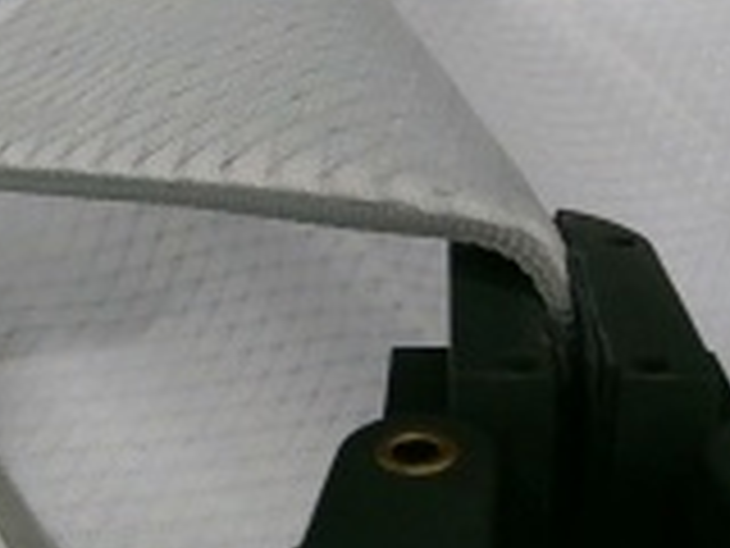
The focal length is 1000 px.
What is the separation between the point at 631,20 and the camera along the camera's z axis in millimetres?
287

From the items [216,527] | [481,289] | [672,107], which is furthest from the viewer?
[672,107]

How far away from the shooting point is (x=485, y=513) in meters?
0.066

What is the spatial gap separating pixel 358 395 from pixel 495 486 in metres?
0.157

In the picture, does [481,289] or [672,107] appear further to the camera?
[672,107]

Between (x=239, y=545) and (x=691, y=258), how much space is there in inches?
5.18

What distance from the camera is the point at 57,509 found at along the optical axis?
21.1cm

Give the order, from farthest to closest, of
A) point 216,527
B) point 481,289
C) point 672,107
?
point 672,107 → point 216,527 → point 481,289

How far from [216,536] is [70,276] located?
70 millimetres

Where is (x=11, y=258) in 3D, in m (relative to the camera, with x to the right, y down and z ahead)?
(-0.080, -0.004, 0.236)

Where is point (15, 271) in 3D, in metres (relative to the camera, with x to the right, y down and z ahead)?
(-0.079, -0.001, 0.234)

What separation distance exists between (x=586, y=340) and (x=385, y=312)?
0.145 metres

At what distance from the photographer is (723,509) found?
0.067 m

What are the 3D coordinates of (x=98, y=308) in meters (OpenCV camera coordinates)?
(-0.060, 0.008, 0.232)

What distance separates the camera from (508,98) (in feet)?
0.887

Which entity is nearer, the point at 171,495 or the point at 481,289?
the point at 481,289

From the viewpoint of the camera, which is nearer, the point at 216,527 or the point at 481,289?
the point at 481,289

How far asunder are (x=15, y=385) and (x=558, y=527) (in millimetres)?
164

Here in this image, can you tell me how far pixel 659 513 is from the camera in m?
0.079

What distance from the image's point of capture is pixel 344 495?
2.72 inches

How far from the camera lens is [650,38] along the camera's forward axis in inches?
11.20

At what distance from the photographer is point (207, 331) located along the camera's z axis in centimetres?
23.1

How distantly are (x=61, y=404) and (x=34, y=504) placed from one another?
0.072ft
